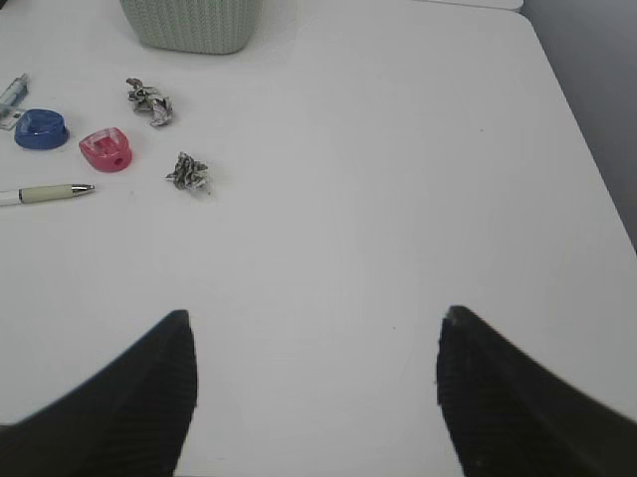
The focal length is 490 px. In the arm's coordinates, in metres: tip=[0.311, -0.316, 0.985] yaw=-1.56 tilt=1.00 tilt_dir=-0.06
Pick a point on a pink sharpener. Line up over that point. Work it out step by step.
Pink sharpener: at (105, 148)
Spot straight below the gripper: (270, 451)
Gap right in the image ≈ -0.153 m
Gap up in the image ≈ 0.244 m
Image right, in the arm's axes = (cos(yaw), sin(yaw)) = (cos(-1.56), sin(-1.56)) = (0.011, -1.000)
Image up, in the arm's axes = (-sin(yaw), cos(yaw)) = (1.000, 0.011)
Move = gap right · image right + gap up · image up = -0.153 · (0.011, -1.000) + 0.244 · (1.000, 0.011) = (0.242, 0.156) m
Target = tip + move = (0.311, -0.316) + (0.242, 0.156) = (0.553, -0.160) m
Length of the move = √(0.242² + 0.156²) = 0.288 m
Lined up to begin with (within 0.02 m)? 0.288 ≥ 0.02, so no
